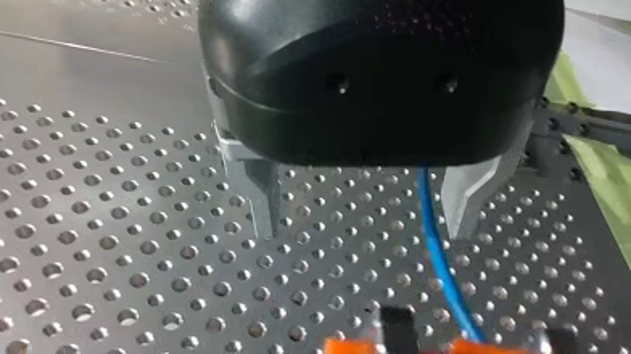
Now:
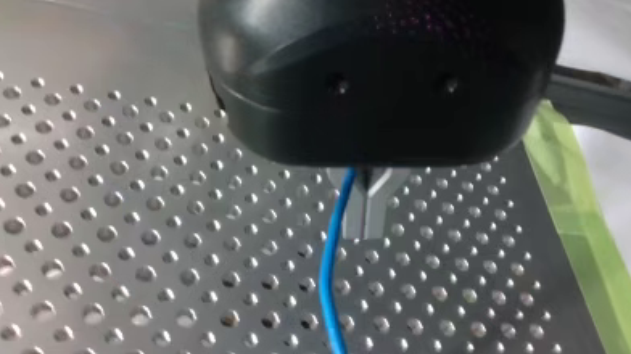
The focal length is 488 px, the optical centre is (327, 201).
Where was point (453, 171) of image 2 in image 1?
[517, 207]
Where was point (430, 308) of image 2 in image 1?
[499, 338]
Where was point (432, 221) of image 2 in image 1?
[497, 254]
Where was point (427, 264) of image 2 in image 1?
[494, 295]
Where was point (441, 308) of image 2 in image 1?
[511, 339]
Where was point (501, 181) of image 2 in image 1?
[568, 218]
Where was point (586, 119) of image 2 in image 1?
out of view
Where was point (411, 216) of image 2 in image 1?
[476, 248]
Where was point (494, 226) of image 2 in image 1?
[564, 261]
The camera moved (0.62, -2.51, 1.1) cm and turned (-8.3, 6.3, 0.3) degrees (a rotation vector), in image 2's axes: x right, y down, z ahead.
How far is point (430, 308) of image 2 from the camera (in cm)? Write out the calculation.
In image 1: (499, 338)
Lens distortion: small
Without the rotation = (499, 338) rotated by (8.3, -6.3, -0.3) degrees = (437, 260)
Disparity in y = 260 - 308 = -48 px
Pixels from centre = 260 - 201 = 59 px
Depth = (focal length · move down - pixels from centre · move ahead) / disparity = (488 · (-2.51) - 59 · 1.1) / (-48) = (-1224.88 - 64.9) / (-48) = -1289.78 / (-48) = 26.9 cm
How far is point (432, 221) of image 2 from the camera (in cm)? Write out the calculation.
In image 1: (497, 254)
Lens distortion: small
Without the rotation = (497, 254) rotated by (8.3, -6.3, -0.3) degrees = (438, 182)
Disparity in y = 182 - 221 = -39 px
Pixels from centre = 182 - 201 = -19 px
Depth = (focal length · move down - pixels from centre · move ahead) / disparity = (488 · (-2.51) - (-19) · 1.1) / (-39) = (-1224.88 - (-20.9)) / (-39) = -1203.98 / (-39) = 30.9 cm
